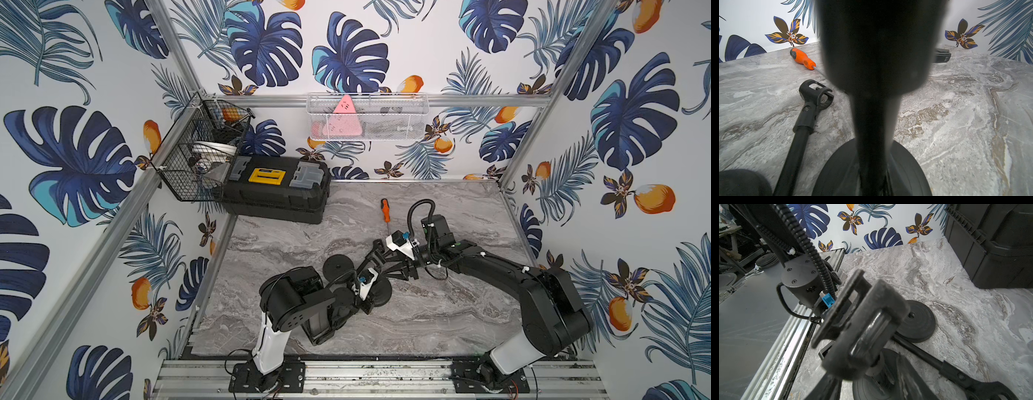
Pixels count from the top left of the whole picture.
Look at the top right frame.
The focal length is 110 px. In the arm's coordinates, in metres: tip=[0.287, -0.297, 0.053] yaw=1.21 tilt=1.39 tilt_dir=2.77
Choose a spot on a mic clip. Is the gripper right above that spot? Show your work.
Mic clip: at (815, 94)
Spot straight below the gripper: (872, 175)
Gap right in the picture ≈ -0.089 m
Gap up in the picture ≈ 0.088 m
Picture right, in the arm's axes = (cos(yaw), sin(yaw)) = (cos(1.21), sin(1.21)) = (0.353, 0.936)
Picture up, in the arm's axes = (-sin(yaw), cos(yaw)) = (-0.936, 0.353)
Move = gap right · picture right + gap up · picture up = -0.089 · (0.353, 0.936) + 0.088 · (-0.936, 0.353) = (-0.114, -0.052) m
Target = tip + move = (0.287, -0.297) + (-0.114, -0.052) = (0.173, -0.349) m
Length of the move = √((-0.114)² + (-0.052)²) = 0.125 m
Lined up (within 0.02 m)? 0.125 ≥ 0.02, so no
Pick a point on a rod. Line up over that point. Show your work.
Rod: at (798, 138)
Spot straight below the gripper: (872, 175)
Gap right in the picture ≈ -0.089 m
Gap up in the picture ≈ 0.028 m
Picture right, in the arm's axes = (cos(yaw), sin(yaw)) = (cos(1.21), sin(1.21)) = (0.353, 0.936)
Picture up, in the arm's axes = (-sin(yaw), cos(yaw)) = (-0.936, 0.353)
Move = gap right · picture right + gap up · picture up = -0.089 · (0.353, 0.936) + 0.028 · (-0.936, 0.353) = (-0.058, -0.073) m
Target = tip + move = (0.287, -0.297) + (-0.058, -0.073) = (0.229, -0.370) m
Length of the move = √((-0.058)² + (-0.073)²) = 0.093 m
Lined up before the move (within 0.02 m)? 0.093 ≥ 0.02, so no
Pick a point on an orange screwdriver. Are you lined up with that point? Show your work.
Orange screwdriver: at (802, 58)
Spot straight below the gripper: (872, 175)
Gap right in the picture ≈ -0.186 m
Gap up in the picture ≈ 0.237 m
Picture right, in the arm's axes = (cos(yaw), sin(yaw)) = (cos(1.21), sin(1.21)) = (0.353, 0.936)
Picture up, in the arm's axes = (-sin(yaw), cos(yaw)) = (-0.936, 0.353)
Move = gap right · picture right + gap up · picture up = -0.186 · (0.353, 0.936) + 0.237 · (-0.936, 0.353) = (-0.287, -0.090) m
Target = tip + move = (0.287, -0.297) + (-0.287, -0.090) = (0.000, -0.387) m
Length of the move = √((-0.287)² + (-0.090)²) = 0.301 m
Lined up (within 0.02 m)? 0.301 ≥ 0.02, so no
